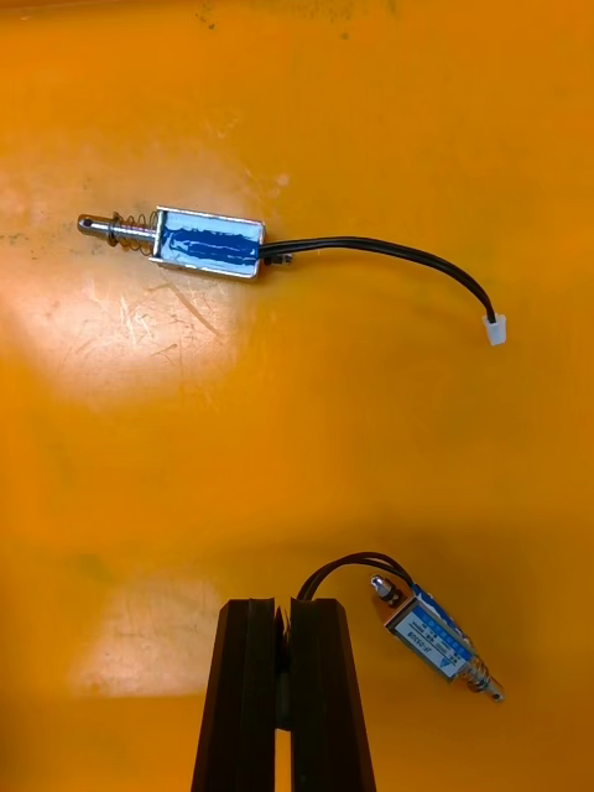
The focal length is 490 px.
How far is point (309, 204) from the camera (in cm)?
14.4
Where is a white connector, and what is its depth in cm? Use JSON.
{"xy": [498, 331], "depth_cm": 14.2}
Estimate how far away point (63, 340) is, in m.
0.149
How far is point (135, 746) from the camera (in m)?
0.166
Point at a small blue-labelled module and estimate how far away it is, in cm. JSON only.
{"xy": [178, 238], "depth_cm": 13.3}
